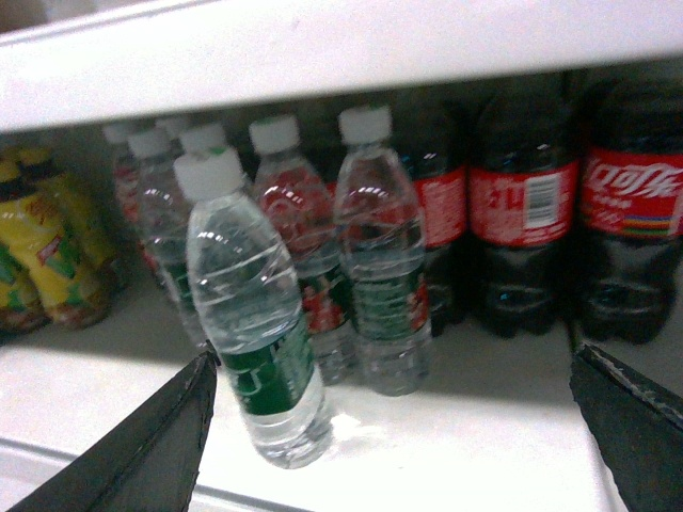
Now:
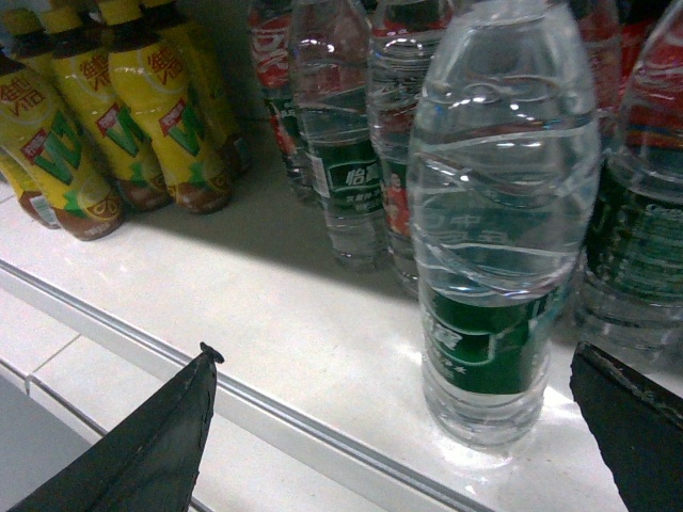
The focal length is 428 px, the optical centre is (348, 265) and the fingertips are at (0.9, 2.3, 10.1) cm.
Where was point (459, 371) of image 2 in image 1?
[248, 402]
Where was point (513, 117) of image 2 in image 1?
[236, 255]
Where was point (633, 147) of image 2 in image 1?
[344, 253]
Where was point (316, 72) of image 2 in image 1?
[155, 216]
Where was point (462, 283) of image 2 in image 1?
[235, 344]
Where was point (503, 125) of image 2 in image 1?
[231, 258]
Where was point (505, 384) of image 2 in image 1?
[278, 404]
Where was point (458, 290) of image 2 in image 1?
[233, 349]
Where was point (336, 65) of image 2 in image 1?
[168, 213]
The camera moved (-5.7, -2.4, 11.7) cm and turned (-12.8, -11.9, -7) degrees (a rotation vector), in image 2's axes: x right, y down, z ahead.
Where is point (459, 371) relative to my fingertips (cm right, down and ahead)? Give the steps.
Same point in image 1: (248, 402)
Lens distortion: small
Corrected for the turn = (248, 402) rotated by (12.8, 11.9, 7) degrees = (332, 293)
Disparity in x = 332 - 459 = -127 px
Pixels from centre = 332 - 348 = -16 px
Depth = (focal length × move right - pixels from centre × move ahead) / disparity = (428 × (-5.7) - (-16) × 11.7) / (-127) = (-2439.6 - (-187.2)) / (-127) = -2252.4 / (-127) = 17.7 cm
Right of the camera = (x - centre x) × depth / focal length = (459 - 348) × 17.7 / 428 = 4.6 cm
Down from the camera = (y - centre y) × depth / focal length = (371 - 265) × 17.7 / 428 = 4.4 cm
Offset = (right, down, depth) - fingertips = (4.6, 4.4, 17.7) - (0.9, 2.3, 10.1) = (3.7, 2.1, 7.6) cm
Between the fingers? no
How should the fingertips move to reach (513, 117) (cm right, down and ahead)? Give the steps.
Same point in image 1: (236, 255)
Lens distortion: small
Corrected for the turn = (236, 255) rotated by (12.8, 11.9, 7) degrees = (333, 151)
Disparity in x = 333 - 513 = -180 px
Pixels from centre = 333 - 348 = -15 px
Depth = (focal length × move right - pixels from centre × move ahead) / disparity = (428 × (-5.7) - (-15) × 11.7) / (-180) = (-2439.6 - (-175.5)) / (-180) = -2264.1 / (-180) = 12.6 cm
Right of the camera = (x - centre x) × depth / focal length = (513 - 348) × 12.6 / 428 = 4.9 cm
Down from the camera = (y - centre y) × depth / focal length = (117 - 265) × 12.6 / 428 = -4.4 cm
Offset = (right, down, depth) - fingertips = (4.9, -4.4, 12.6) - (0.9, 2.3, 10.1) = (4.0, -6.7, 2.5) cm
Between the fingers? no
